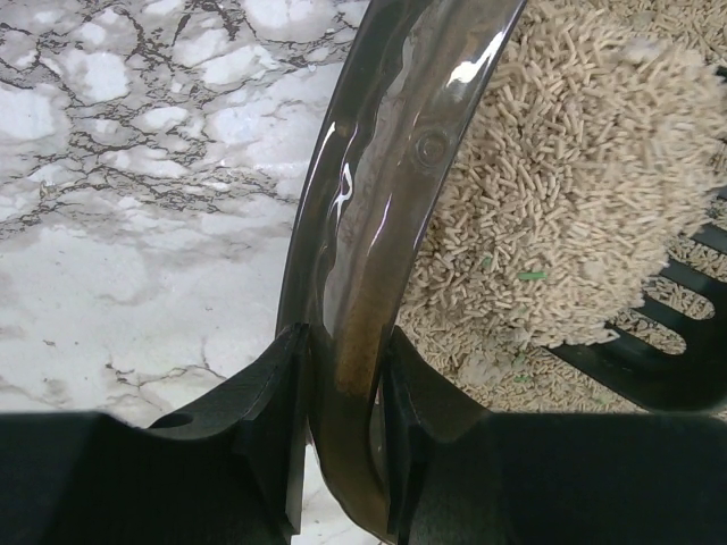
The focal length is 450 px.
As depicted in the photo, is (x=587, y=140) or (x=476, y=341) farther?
(x=476, y=341)

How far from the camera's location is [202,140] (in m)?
0.209

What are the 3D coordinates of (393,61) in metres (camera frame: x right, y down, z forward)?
(0.007, -0.054, 0.111)

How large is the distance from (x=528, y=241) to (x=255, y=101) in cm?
14.0

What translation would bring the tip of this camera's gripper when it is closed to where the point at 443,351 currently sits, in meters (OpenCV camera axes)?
(0.043, 0.016, 0.062)

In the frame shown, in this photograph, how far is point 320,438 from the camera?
12.0cm

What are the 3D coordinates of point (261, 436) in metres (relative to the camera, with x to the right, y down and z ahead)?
(-0.017, 0.026, 0.072)

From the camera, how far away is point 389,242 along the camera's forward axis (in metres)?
0.106

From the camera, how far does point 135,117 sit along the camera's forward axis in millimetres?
207

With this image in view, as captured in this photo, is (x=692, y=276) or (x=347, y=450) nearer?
(x=347, y=450)

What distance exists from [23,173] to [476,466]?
0.258 m

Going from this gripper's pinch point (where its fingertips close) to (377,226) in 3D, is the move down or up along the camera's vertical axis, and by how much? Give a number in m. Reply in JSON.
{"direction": "up", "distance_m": 0.031}

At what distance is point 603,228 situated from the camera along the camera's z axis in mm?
197

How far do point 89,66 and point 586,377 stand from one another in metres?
0.280

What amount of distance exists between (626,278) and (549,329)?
0.137 ft

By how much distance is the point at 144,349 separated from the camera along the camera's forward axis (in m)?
0.234

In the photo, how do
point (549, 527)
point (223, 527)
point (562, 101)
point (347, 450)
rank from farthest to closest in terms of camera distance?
point (562, 101) > point (347, 450) > point (223, 527) > point (549, 527)

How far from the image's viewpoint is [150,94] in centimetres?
20.4

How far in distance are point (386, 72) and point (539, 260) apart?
12.2cm

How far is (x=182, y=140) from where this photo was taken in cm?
20.9

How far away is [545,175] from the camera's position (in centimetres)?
19.2

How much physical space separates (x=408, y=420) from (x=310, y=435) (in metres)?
0.063

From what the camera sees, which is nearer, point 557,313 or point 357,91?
point 357,91

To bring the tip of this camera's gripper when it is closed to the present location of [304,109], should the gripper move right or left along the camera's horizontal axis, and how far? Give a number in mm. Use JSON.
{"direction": "left", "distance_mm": 22}

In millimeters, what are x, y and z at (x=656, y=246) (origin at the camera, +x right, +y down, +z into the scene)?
(131, -14, 200)

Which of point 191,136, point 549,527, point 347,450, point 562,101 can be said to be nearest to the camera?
point 549,527

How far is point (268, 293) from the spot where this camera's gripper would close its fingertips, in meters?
0.088
